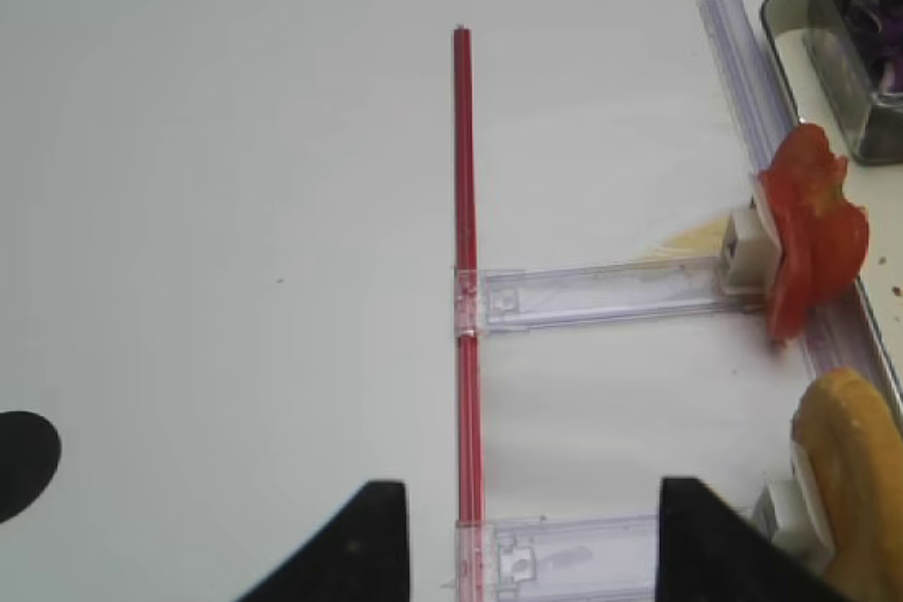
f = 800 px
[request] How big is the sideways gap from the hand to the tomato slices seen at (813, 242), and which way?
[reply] 12.7 centimetres to the right.
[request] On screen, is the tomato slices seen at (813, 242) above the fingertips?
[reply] Yes.
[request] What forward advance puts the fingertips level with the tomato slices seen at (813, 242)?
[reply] Approx. 24.5 centimetres.
